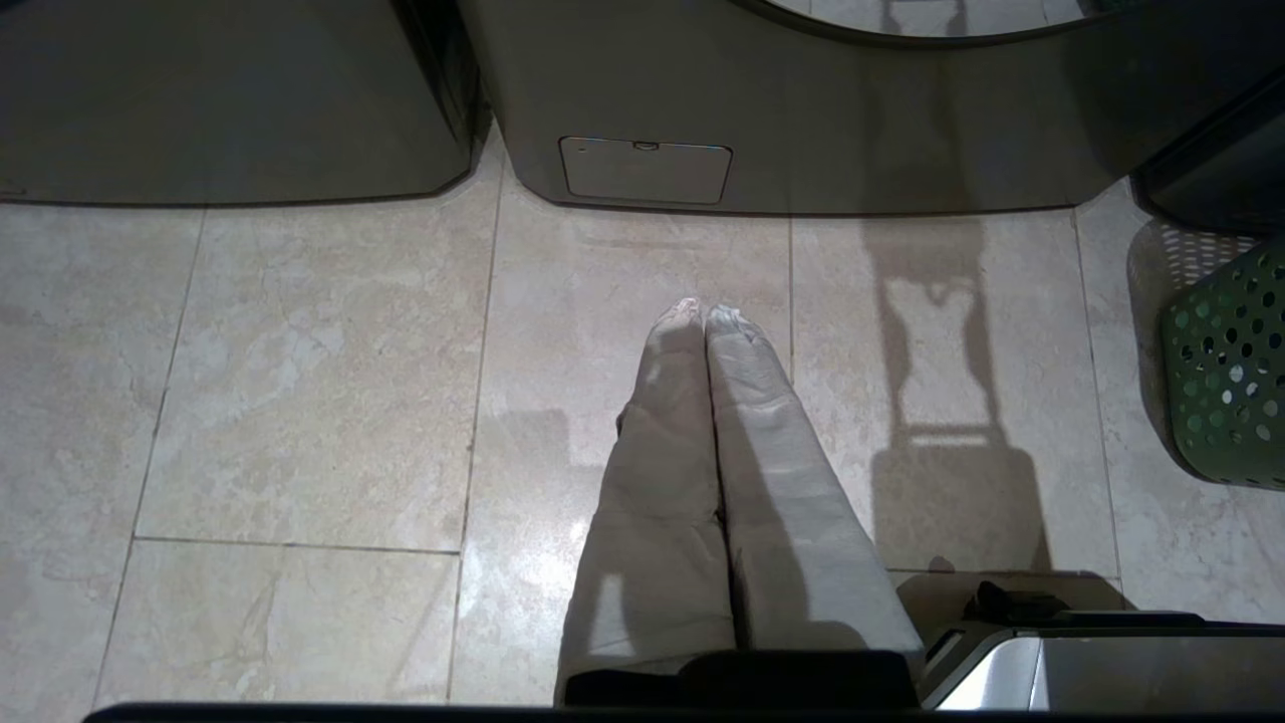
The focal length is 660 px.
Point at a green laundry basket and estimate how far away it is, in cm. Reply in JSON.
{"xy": [1225, 322], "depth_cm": 61.6}
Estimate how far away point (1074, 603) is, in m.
0.65
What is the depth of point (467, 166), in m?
0.74
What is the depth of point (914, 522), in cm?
67.0
